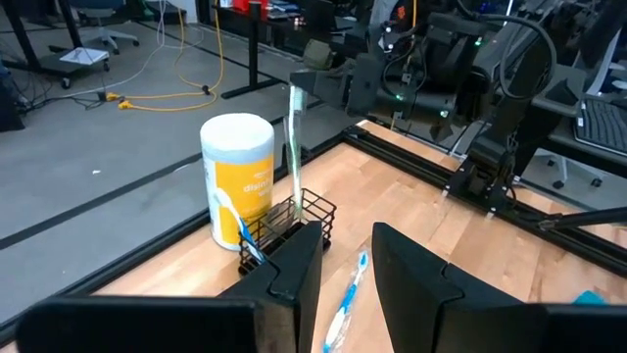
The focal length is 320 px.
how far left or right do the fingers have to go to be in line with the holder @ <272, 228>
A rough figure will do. Left by 8 centimetres
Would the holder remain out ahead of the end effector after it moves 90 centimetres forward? No
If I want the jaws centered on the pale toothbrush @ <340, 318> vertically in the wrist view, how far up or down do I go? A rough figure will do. Down by 30 centimetres
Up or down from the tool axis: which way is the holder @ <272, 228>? Down
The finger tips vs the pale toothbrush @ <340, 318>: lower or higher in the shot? Higher
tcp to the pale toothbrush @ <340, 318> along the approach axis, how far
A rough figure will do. 27 centimetres
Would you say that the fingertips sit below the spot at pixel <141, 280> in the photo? No
